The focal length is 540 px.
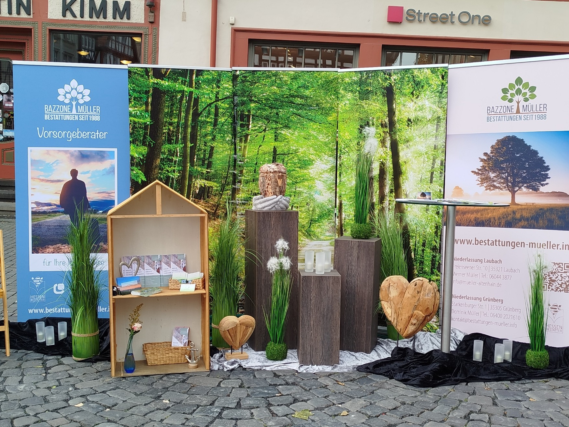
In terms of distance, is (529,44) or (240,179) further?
(529,44)

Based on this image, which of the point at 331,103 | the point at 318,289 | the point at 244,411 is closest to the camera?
the point at 244,411

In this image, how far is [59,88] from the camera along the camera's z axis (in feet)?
14.6

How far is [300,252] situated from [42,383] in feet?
7.47

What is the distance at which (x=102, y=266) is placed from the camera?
180 inches

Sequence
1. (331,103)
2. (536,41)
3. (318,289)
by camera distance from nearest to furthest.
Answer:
(318,289), (331,103), (536,41)

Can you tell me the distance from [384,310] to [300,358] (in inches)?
28.5

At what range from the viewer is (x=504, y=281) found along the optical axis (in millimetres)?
4229

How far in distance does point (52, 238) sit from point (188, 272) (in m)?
1.37

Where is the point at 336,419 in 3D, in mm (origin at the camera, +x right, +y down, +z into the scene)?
(295, 1173, 3061)

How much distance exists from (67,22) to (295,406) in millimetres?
7084

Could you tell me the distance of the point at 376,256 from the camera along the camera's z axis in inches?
160

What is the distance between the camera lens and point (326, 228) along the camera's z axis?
15.2 ft

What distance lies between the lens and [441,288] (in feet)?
14.4

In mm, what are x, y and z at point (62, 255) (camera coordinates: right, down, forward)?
(-1881, 353, 4569)

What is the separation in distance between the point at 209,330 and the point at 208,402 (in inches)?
24.2

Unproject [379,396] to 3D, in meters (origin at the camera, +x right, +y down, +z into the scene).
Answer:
(0.60, 1.15, 3.38)

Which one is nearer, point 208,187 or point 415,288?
point 415,288

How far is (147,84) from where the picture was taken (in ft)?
15.1

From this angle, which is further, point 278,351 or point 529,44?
point 529,44

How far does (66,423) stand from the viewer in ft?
9.71

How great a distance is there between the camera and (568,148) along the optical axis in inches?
158

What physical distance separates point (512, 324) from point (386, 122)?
1.90 m
